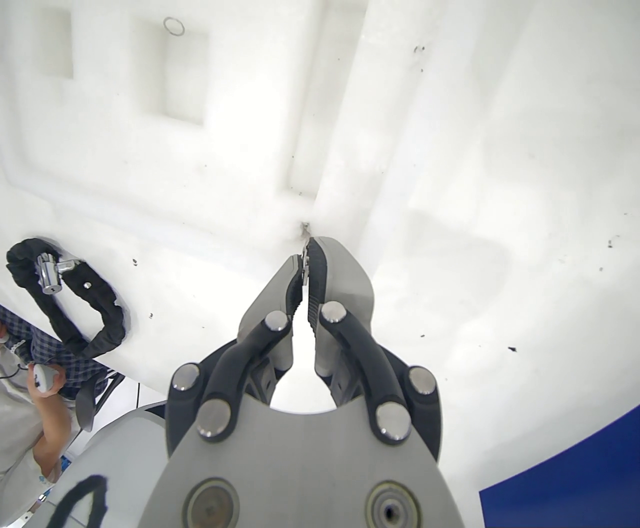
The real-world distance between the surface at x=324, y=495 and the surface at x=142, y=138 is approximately twenty-one centimetres.
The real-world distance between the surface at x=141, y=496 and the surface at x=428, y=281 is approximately fifty-seven centimetres.
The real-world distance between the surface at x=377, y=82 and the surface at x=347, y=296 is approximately eleven centimetres.
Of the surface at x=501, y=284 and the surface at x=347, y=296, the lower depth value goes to the surface at x=347, y=296.
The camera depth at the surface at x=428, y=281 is nineteen centimetres.
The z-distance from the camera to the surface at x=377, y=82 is twelve centimetres.
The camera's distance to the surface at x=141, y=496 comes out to thirty-six centimetres.
